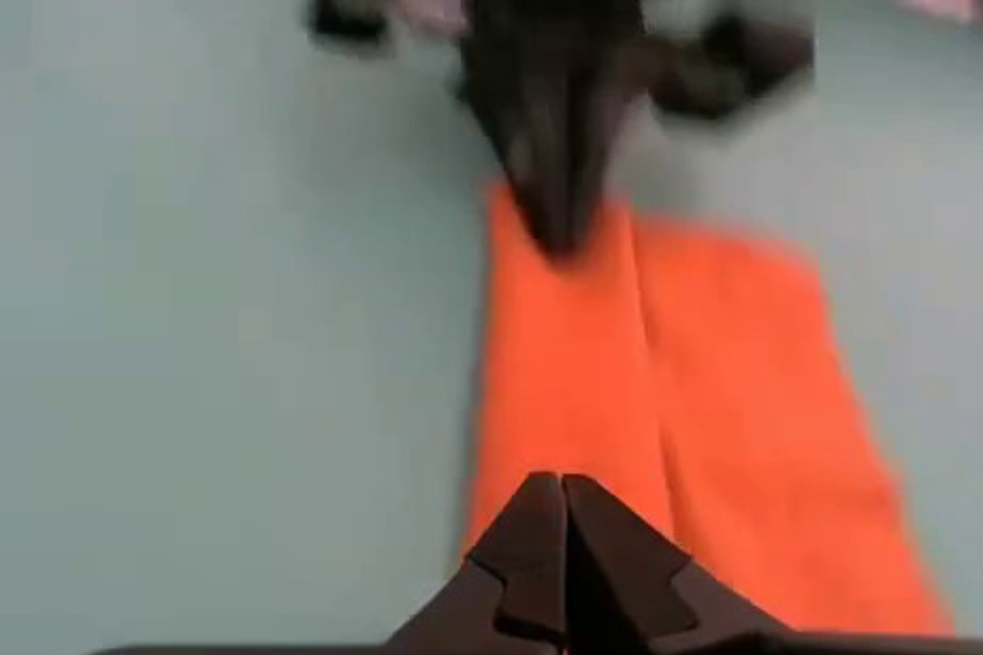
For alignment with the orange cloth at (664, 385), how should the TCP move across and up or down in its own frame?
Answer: right: 5.4 centimetres; down: 3.0 centimetres
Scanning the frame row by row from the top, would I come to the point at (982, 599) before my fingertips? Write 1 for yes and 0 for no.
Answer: 0
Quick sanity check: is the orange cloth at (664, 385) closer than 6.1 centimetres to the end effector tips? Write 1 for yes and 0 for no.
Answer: 0
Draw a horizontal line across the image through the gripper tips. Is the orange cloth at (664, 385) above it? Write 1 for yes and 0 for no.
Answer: 1
